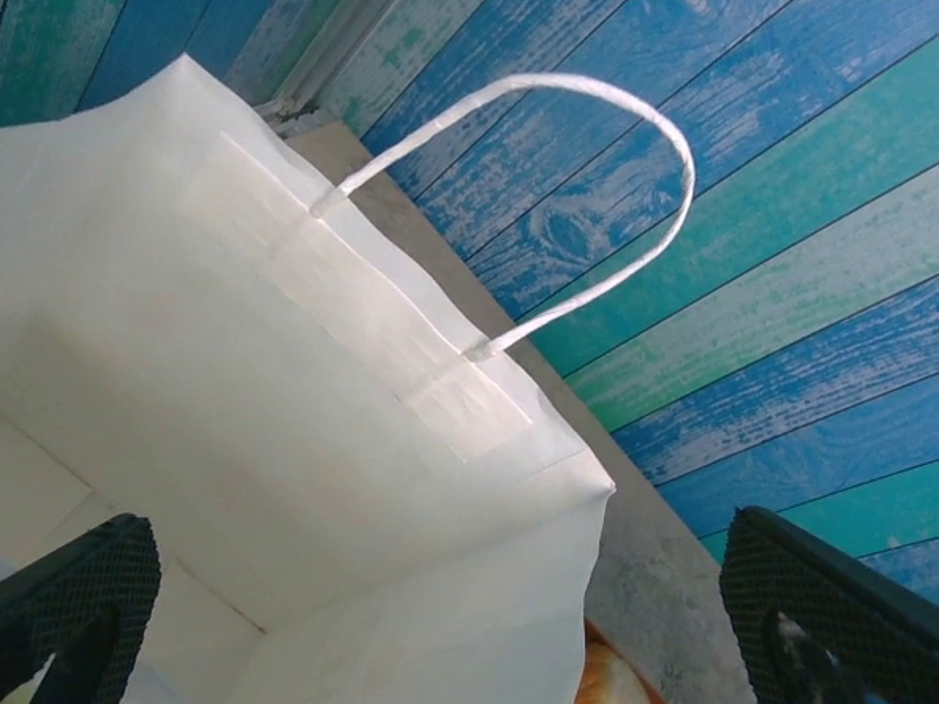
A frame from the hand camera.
Relative to the TCP, is the bag near [157, 290] off to the right? (yes/no) Answer: No
How far must the end effector move forward until its tips are level with the bag near [157, 290]? Answer: 15.4 cm more.
